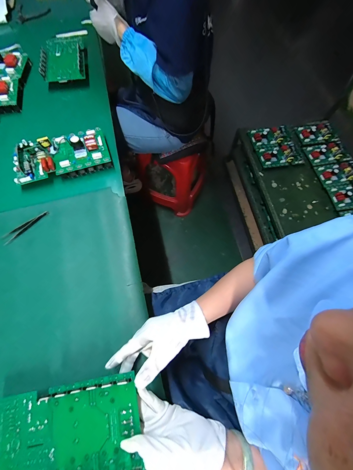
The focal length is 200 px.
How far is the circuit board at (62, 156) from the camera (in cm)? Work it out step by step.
Edges: (13, 164), (108, 149)
Physical size parallel to the image plane ≈ 24.6 cm
Apparent size = √((108 − 13)² + (164 − 149)²) = 96 px
Depth = focal length × physical size / apparent size = 200 × 24.6 / 96 = 51.2 cm
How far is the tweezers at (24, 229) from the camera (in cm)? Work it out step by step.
Edges: (4, 242), (48, 212)
Physical size parallel to the image plane ≈ 12.3 cm
Apparent size = √((48 − 4)² + (242 − 212)²) = 53 px
Depth = focal length × physical size / apparent size = 200 × 12.3 / 53 = 46.4 cm
